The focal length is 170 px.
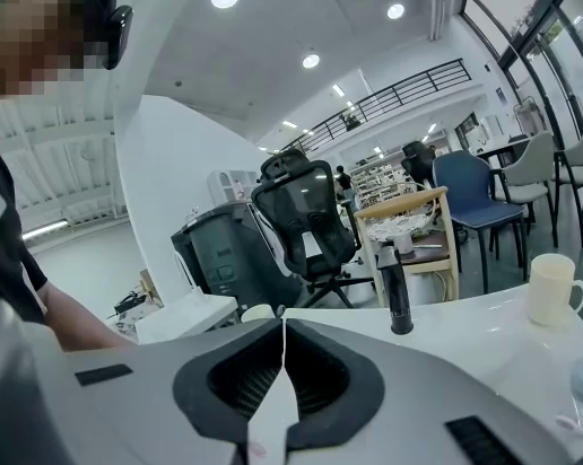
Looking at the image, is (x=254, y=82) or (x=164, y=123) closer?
(x=164, y=123)

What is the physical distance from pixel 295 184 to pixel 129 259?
4353mm

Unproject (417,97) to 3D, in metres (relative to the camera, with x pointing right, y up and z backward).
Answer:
(3.852, 4.087, -3.717)

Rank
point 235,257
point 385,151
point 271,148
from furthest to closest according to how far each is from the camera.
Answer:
point 271,148, point 385,151, point 235,257

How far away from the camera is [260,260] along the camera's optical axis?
1347 millimetres

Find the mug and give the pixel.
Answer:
[554, 286]

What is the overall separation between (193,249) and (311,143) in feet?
20.136

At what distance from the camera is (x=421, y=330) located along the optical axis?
26.6cm

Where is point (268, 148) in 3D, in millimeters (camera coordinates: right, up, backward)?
(-1002, 3724, -7068)

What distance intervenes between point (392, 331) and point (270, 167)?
956 millimetres

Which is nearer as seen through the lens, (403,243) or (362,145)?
(403,243)

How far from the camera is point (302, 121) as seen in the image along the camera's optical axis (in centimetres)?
615.1

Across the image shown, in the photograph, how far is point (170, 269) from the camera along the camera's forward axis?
1.185 meters

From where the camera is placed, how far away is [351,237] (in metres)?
1.066

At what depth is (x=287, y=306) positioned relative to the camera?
57.27 inches

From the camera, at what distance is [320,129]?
5.989 meters

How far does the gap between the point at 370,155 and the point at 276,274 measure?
6.172 metres

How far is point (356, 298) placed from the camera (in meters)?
1.280
